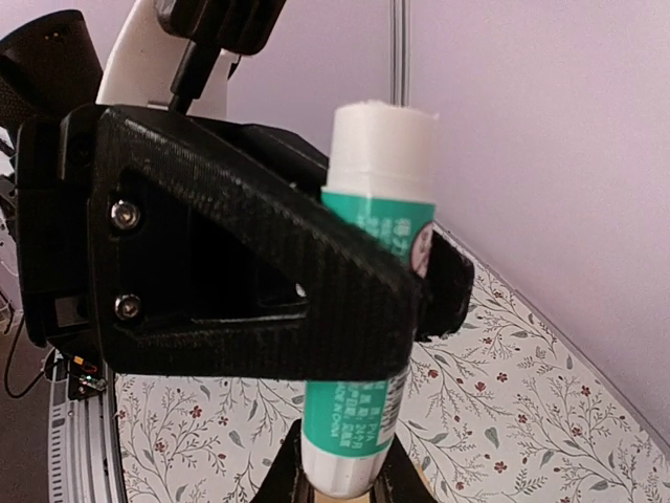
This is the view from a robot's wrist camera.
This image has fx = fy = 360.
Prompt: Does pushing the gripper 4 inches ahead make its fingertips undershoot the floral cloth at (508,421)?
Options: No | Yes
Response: Yes

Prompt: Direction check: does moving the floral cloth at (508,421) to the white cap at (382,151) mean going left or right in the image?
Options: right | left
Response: left

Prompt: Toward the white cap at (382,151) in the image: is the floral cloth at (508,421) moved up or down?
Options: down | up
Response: up

